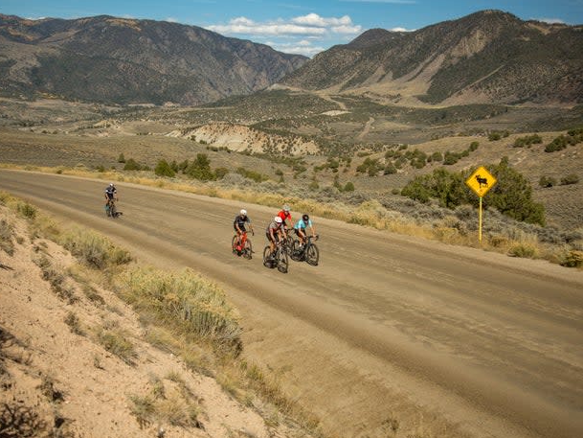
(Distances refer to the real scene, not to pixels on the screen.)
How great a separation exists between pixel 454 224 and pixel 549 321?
37.4 ft

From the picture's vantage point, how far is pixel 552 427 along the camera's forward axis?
22.4 ft

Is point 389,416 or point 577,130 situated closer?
point 389,416

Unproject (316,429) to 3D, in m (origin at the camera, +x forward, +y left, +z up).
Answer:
(6.88, -0.33, -2.82)

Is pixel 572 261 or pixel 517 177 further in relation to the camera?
pixel 517 177

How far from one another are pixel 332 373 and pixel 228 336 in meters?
1.95

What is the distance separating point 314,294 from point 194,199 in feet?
61.0

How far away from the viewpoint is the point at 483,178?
1876 cm

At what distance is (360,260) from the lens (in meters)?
15.8

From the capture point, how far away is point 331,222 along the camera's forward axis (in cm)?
2335

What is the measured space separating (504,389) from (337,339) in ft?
10.1

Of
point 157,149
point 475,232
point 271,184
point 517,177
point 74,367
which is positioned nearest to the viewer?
point 74,367

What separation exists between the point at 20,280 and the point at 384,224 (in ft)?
52.9

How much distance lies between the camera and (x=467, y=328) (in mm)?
10178

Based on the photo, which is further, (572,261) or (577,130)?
(577,130)

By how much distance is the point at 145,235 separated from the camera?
62.8 ft

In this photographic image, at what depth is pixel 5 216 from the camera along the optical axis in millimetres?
12925

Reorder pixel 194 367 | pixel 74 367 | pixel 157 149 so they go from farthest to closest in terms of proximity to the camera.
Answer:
1. pixel 157 149
2. pixel 194 367
3. pixel 74 367

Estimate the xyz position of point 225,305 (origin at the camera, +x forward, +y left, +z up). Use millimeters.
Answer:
(10069, 1297, -1692)

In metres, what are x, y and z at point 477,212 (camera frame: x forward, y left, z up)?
(25.48, -9.23, 0.33)

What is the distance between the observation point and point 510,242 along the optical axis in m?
17.6

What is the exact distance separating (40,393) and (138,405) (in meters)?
0.98

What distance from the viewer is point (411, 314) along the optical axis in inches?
432
